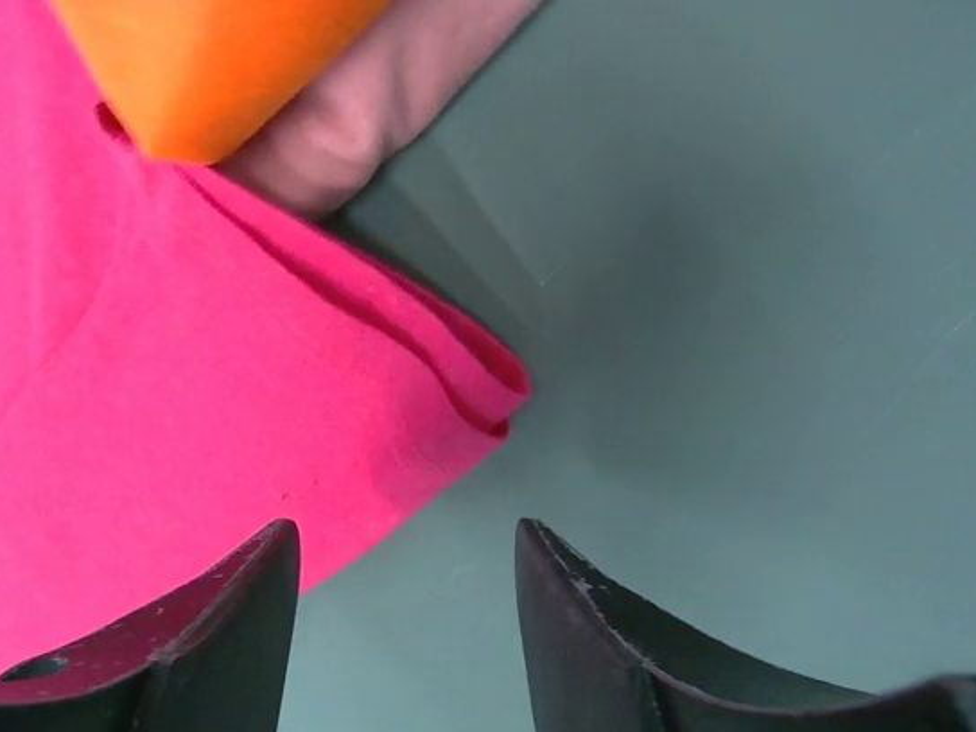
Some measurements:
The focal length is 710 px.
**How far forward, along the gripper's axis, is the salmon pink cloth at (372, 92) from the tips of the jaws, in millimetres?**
64 mm

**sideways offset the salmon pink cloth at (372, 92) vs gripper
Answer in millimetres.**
left 6 mm

